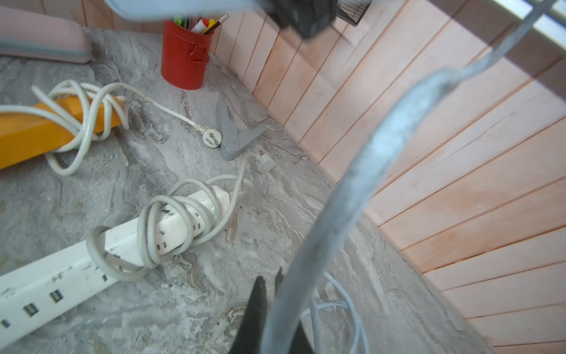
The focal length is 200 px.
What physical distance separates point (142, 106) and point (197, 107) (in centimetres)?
10.3

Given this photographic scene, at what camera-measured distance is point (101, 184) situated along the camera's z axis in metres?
0.26

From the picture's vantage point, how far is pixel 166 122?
14.59 inches

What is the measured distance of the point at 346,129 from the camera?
0.47 metres

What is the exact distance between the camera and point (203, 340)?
21.8 centimetres

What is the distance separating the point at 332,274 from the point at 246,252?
0.513 feet

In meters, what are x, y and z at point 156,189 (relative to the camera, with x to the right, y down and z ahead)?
(-0.169, 0.020, 0.291)

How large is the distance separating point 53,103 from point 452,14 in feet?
1.86

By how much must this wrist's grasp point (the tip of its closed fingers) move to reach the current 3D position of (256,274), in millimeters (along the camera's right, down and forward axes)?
(-22, 83, 188)

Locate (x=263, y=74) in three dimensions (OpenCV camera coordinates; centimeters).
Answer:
(-2.3, -25.8, 54.8)

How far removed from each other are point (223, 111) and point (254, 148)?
9.7 cm

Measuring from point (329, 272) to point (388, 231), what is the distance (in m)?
0.24

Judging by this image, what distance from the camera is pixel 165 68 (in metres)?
0.42

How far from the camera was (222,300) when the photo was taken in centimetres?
24.7

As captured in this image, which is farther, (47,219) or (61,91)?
(61,91)

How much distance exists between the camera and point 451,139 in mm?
369

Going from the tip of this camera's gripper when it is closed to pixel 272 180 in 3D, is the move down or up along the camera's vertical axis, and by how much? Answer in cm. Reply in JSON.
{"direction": "up", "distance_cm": 3.9}

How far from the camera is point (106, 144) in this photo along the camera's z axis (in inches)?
11.71

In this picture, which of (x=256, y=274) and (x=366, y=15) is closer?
(x=256, y=274)

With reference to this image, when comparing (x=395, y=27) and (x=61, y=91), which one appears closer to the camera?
(x=61, y=91)

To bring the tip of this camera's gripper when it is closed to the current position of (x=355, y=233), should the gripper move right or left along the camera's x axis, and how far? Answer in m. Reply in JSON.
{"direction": "right", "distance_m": 0.177}

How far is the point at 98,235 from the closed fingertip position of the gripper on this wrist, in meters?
0.19

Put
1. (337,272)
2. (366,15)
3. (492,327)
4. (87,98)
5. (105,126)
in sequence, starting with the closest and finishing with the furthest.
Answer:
(87,98), (105,126), (337,272), (366,15), (492,327)

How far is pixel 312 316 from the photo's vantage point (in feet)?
0.89

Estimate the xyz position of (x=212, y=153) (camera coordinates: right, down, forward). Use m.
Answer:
(-0.111, -0.037, 0.376)

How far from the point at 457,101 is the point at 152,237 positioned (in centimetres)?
50.3

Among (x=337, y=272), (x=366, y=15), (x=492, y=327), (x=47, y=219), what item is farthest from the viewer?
(x=492, y=327)
